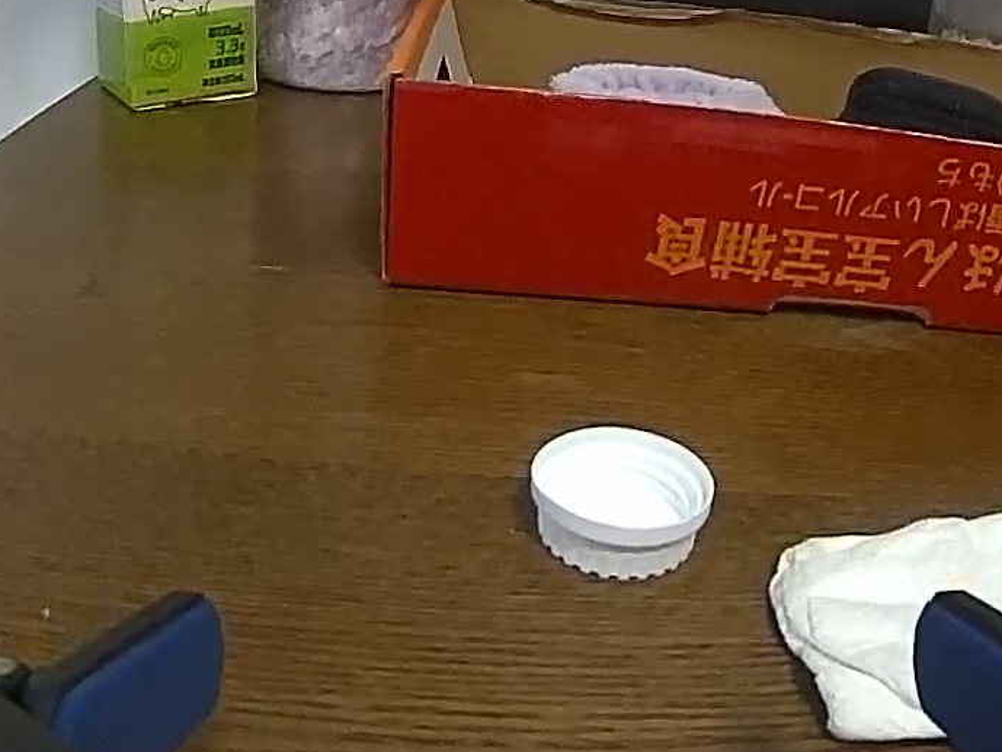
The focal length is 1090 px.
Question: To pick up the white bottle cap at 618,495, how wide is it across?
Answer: Around 3.9 centimeters, I'd say.

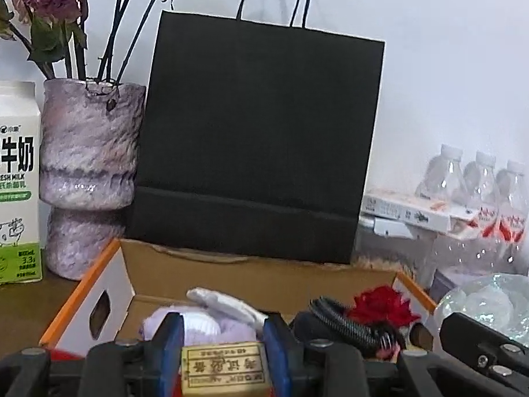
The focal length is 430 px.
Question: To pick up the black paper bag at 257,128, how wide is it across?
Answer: Around 24.8 centimeters, I'd say.

